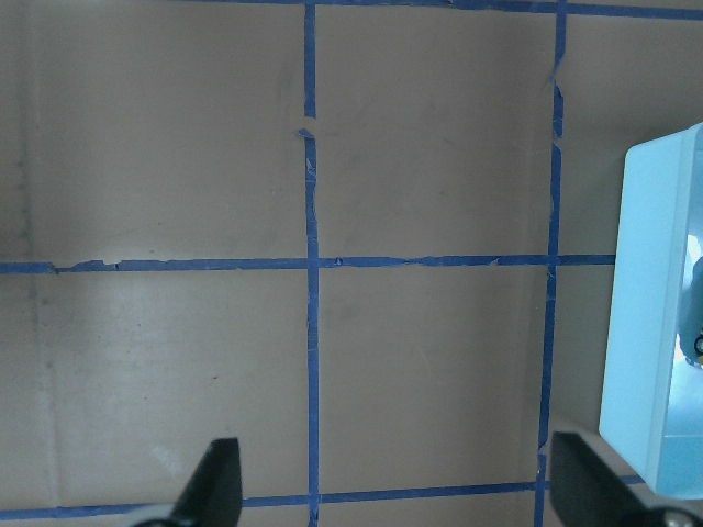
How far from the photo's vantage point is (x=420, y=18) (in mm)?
463

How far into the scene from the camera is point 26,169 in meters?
0.447

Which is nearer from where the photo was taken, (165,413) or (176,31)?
(176,31)

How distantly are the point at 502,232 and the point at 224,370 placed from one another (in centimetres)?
30.1

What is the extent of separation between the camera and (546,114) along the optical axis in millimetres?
485

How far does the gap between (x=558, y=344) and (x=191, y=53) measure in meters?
0.448

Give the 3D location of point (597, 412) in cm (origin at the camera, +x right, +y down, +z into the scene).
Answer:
(25.1, 16.0, 53.3)

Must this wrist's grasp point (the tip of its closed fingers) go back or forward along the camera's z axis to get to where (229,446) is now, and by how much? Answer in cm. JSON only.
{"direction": "back", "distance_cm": 2.1}

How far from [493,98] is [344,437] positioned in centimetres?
36.1

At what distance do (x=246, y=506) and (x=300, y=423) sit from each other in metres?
0.102

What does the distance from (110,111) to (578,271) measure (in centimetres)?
46.7

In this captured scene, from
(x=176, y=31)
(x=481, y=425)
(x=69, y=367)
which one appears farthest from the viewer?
(x=481, y=425)

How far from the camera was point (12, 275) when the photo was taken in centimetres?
45.7

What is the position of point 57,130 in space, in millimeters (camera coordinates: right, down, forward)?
(-264, -114, 445)

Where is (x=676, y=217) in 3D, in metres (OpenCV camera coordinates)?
(0.264, -0.035, 0.420)

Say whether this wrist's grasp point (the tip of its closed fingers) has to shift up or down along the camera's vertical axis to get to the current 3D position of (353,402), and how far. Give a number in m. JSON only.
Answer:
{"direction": "down", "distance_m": 0.082}

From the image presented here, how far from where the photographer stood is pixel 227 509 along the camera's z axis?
0.130m

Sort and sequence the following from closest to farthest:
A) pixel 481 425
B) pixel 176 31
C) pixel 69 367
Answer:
pixel 176 31 → pixel 69 367 → pixel 481 425

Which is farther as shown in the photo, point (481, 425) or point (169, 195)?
point (481, 425)

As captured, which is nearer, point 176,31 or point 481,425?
point 176,31

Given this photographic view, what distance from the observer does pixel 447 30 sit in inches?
18.36

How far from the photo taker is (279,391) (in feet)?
1.626

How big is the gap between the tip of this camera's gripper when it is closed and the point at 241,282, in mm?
343

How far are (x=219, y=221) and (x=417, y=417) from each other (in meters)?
0.275

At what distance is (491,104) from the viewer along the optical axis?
1.572 ft

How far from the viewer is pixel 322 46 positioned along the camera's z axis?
0.458m

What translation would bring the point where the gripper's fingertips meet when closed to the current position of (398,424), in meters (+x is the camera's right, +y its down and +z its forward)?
(0.030, 0.106, 0.353)
